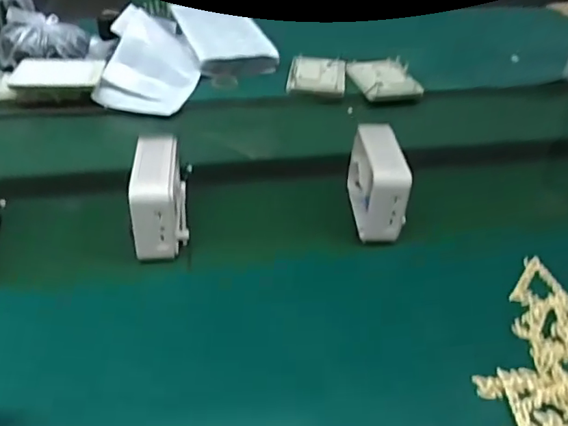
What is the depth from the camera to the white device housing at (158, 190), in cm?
58.7
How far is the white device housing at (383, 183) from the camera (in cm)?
62.5
